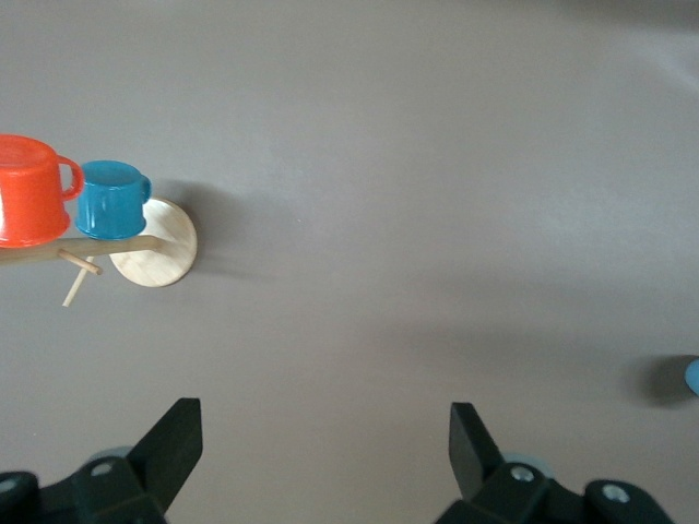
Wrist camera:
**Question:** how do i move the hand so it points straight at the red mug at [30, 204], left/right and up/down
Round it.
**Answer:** Left by 26 cm and up by 10 cm

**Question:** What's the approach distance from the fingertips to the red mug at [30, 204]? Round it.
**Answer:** 19 cm

